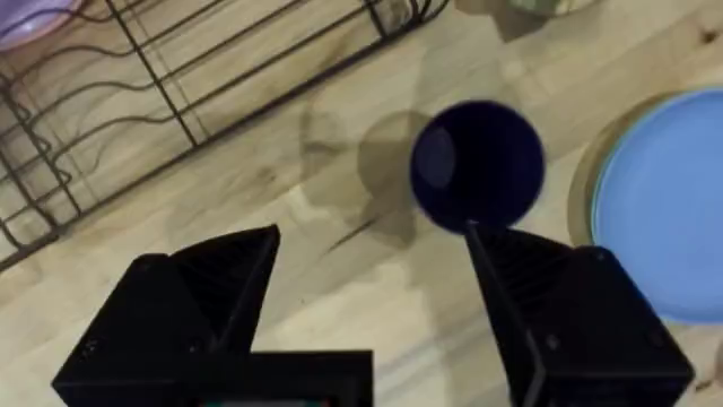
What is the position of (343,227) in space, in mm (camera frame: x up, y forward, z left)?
(-25, 339, 18)

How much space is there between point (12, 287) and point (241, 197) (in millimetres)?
219

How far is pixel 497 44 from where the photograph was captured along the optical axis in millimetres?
313

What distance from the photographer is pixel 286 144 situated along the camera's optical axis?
0.33 metres

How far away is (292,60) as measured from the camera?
12.58 inches

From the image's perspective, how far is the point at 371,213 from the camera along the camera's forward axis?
1.104 feet

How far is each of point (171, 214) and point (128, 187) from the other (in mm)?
40

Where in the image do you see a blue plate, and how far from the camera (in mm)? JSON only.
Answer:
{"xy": [667, 204], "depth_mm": 323}

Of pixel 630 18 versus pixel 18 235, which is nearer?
pixel 630 18

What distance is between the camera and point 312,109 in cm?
32.5

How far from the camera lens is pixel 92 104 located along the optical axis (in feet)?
1.08

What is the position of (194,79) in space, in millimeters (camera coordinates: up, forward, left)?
(93, 324, 134)

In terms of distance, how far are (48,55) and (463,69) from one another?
0.33 metres

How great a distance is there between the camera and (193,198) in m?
0.34

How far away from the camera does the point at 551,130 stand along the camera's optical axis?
1.058ft

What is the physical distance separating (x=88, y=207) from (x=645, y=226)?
1.483 ft
